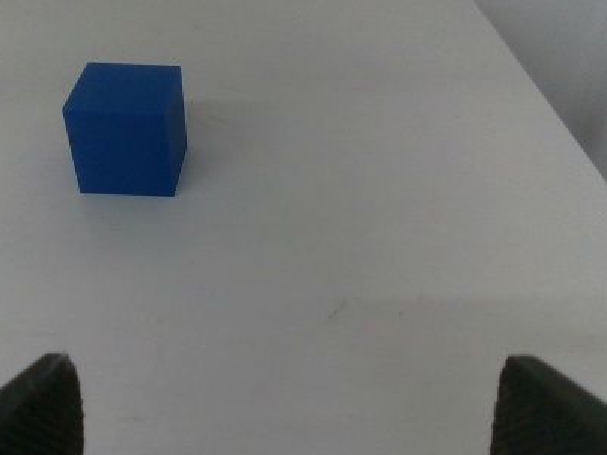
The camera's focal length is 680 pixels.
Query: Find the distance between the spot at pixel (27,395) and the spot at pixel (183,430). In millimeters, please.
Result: 168 millimeters
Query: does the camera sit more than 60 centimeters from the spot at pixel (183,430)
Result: nope
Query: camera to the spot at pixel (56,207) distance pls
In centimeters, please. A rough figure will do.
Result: 35 centimeters
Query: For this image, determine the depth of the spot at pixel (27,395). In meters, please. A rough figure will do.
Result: 0.09 meters
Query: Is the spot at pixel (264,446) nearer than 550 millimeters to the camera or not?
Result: yep
